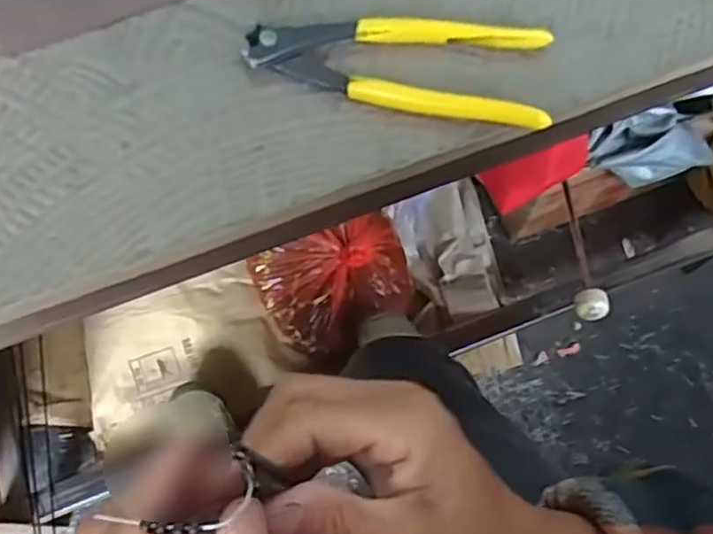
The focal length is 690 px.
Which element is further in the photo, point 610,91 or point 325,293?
point 325,293

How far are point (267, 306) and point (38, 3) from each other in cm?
67.6

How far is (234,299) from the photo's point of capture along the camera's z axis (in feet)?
3.451

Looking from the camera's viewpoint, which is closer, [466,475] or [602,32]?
[466,475]

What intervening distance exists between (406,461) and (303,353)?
2.642ft

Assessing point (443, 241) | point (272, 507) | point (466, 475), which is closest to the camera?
point (272, 507)

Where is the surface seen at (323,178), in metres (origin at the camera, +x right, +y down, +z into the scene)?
(-0.017, -0.045, 0.352)

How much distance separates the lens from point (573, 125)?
0.396 metres

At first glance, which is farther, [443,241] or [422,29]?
[443,241]

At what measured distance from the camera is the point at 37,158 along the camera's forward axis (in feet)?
1.169

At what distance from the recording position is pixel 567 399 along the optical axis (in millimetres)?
1113

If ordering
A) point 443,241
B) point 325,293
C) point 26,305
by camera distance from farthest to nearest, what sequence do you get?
1. point 443,241
2. point 325,293
3. point 26,305

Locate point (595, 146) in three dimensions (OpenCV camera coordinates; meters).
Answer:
(0.360, -0.181, 1.049)

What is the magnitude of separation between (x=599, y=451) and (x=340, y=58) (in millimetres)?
905

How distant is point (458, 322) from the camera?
1.073 metres

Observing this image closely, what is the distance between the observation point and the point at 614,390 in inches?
44.85

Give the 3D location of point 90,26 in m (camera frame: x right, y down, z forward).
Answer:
(-0.150, -0.135, 0.389)

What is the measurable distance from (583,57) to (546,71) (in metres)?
0.024

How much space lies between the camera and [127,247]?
1.110ft

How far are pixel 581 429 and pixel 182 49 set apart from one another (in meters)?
0.938

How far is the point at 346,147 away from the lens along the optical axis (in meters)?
0.361

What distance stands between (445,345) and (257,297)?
30.0cm

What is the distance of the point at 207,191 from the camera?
349 mm
